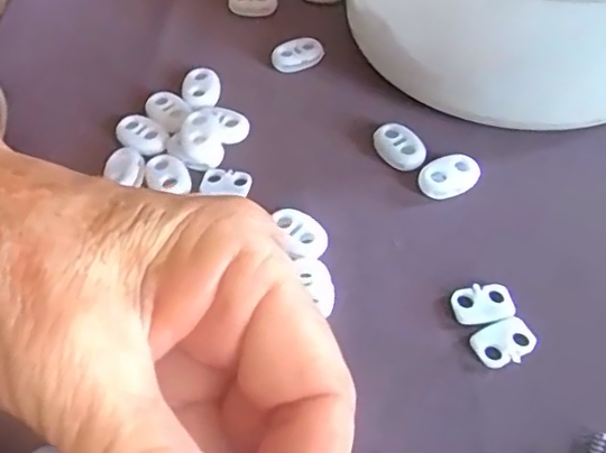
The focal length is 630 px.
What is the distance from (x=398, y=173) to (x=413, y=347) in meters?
0.070

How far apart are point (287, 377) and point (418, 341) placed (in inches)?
2.96

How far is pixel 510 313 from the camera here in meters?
0.194

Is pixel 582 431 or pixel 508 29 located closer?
pixel 582 431

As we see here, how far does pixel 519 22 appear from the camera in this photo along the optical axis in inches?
7.52

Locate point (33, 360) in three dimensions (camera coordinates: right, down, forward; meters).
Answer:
(-0.049, 0.024, 0.113)

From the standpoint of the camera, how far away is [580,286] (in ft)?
0.680

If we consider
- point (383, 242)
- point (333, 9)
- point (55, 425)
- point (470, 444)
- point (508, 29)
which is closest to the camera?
point (55, 425)

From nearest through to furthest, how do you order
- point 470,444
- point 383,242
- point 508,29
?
point 470,444, point 508,29, point 383,242

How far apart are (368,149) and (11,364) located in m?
0.159

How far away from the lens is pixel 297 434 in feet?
0.412

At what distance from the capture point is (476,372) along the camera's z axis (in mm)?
185

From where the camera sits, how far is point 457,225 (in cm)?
21.8

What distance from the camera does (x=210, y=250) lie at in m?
0.132

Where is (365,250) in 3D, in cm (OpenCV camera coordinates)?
(2.1, 0.8, 21.6)

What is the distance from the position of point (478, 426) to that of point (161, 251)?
0.103m

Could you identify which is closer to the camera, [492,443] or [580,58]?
[492,443]

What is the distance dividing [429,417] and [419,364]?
17 mm

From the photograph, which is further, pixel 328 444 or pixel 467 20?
pixel 467 20

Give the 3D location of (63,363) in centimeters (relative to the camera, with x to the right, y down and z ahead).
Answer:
(-4.3, 2.5, 11.3)

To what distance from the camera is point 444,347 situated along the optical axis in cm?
19.2

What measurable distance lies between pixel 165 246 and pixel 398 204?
0.371ft

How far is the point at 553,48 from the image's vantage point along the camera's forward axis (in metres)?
0.197
